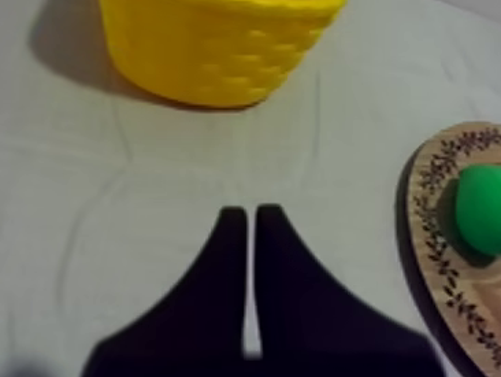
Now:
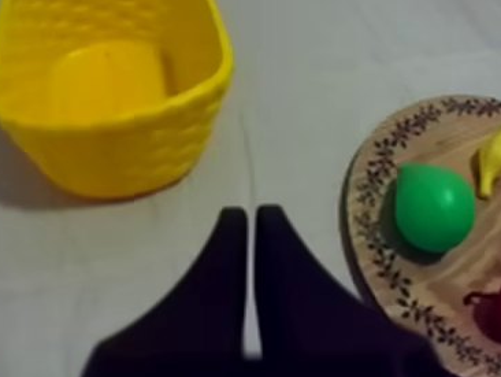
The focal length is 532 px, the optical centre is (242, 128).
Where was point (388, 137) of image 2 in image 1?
[454, 140]
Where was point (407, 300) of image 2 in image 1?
[453, 291]
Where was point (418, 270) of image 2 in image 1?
[465, 267]
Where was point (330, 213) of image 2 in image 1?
[389, 190]
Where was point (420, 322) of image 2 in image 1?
[463, 316]
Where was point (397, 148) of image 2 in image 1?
[461, 153]
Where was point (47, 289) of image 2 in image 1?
[73, 163]
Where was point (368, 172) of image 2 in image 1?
[432, 163]
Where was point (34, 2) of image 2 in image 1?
out of view
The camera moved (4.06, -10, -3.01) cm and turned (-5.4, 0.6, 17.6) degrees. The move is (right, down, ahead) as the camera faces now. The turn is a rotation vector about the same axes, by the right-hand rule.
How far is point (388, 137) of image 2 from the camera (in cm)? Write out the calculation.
In image 1: (454, 140)
Lens distortion: too large to triangulate
Depth by eye ≈ 49.6 cm
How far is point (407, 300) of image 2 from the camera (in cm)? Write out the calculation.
In image 1: (453, 291)
Lens distortion: too large to triangulate
Depth by eye ≈ 38.0 cm
